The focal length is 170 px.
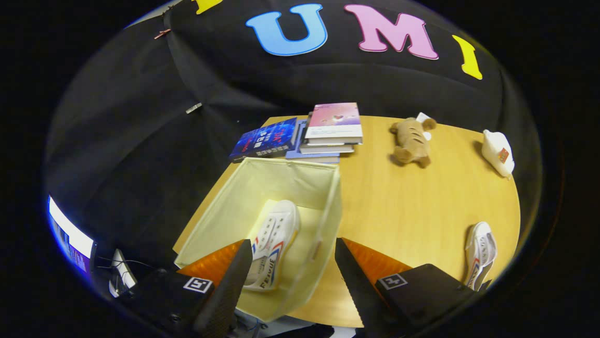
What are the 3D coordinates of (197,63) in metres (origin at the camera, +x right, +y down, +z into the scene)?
(-0.545, -0.669, 0.624)

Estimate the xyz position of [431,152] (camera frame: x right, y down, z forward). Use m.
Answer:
(0.420, -0.065, 0.426)

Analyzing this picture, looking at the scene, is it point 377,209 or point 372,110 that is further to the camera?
point 372,110

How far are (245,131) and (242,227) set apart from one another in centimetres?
79.0

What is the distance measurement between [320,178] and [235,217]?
0.602 ft

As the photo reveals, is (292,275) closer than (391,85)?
Yes

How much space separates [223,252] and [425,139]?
1.864 feet

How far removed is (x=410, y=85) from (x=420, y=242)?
0.651m

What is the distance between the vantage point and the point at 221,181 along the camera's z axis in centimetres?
54.8

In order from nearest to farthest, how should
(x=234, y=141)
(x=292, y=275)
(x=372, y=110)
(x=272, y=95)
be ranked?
(x=292, y=275) < (x=372, y=110) < (x=272, y=95) < (x=234, y=141)

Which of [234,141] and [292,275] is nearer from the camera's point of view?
[292,275]

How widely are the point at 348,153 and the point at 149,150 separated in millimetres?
900

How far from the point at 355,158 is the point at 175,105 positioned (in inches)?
36.45

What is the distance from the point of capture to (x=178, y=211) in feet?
2.454

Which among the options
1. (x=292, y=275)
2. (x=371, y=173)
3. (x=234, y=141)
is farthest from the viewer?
(x=234, y=141)

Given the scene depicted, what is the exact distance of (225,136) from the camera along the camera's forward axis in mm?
939

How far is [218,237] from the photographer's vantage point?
0.256 metres

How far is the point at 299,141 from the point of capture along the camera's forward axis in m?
0.527

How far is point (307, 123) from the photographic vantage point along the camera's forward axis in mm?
573

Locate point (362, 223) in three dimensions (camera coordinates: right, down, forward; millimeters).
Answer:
(136, 133, 333)

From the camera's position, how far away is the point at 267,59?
23.65 inches

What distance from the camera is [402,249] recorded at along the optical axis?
10.22 inches

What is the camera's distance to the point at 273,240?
11.94 inches
